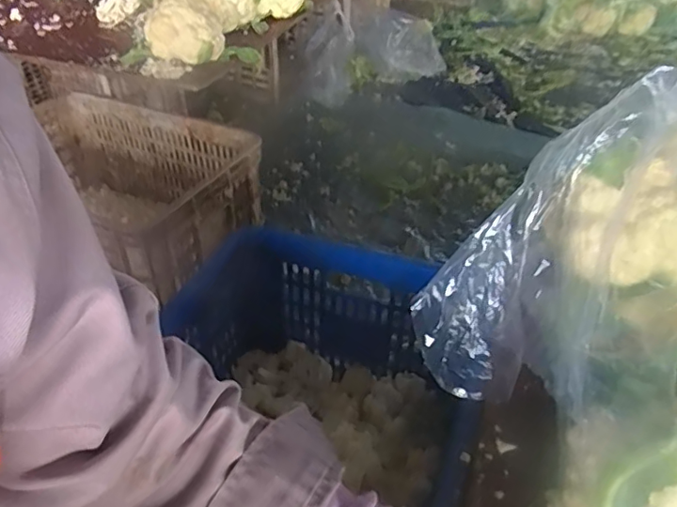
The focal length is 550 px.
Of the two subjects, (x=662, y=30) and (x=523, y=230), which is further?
(x=662, y=30)

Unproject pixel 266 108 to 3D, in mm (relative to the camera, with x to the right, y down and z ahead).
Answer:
(-241, -468, 1796)

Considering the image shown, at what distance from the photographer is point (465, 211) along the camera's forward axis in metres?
1.291

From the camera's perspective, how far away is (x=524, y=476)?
45.5 centimetres

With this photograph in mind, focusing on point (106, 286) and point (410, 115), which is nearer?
point (106, 286)

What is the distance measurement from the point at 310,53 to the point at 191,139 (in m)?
0.997

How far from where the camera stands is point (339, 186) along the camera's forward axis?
138.3 centimetres

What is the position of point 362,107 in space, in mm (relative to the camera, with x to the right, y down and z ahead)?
(68, -465, 1812)

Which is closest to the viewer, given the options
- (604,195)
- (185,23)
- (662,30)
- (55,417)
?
(55,417)

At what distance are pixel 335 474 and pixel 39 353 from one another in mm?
190

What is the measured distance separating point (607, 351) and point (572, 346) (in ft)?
0.076

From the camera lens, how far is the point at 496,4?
8.042ft

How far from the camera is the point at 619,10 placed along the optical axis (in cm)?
194.1

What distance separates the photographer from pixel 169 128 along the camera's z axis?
3.704ft

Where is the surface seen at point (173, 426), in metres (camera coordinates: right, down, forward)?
(-0.092, 0.097, 0.290)

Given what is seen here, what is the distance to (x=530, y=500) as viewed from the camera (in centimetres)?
43.9

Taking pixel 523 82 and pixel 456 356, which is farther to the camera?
pixel 523 82

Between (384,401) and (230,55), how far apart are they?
765mm

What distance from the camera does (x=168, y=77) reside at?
103.6 centimetres

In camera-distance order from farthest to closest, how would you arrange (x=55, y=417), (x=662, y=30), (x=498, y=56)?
(x=498, y=56) > (x=662, y=30) > (x=55, y=417)

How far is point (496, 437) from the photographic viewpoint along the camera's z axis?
489mm

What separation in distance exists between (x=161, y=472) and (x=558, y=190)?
361 millimetres

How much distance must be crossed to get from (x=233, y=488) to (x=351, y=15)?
6.381ft
